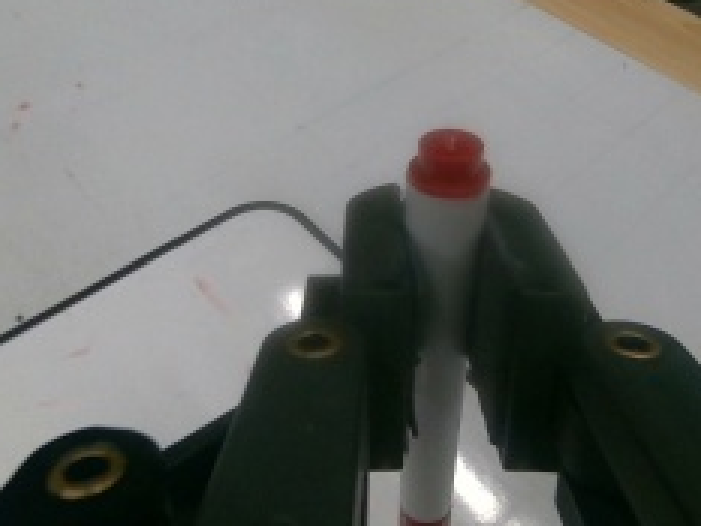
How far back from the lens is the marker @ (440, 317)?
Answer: 9.6 cm
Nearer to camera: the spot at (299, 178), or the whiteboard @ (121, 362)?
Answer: the whiteboard @ (121, 362)
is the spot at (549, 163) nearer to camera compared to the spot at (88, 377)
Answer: no
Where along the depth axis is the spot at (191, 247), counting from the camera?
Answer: 22.0 cm
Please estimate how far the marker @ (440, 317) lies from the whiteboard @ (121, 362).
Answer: 12.8 cm
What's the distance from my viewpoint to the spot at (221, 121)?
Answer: 26.6 cm
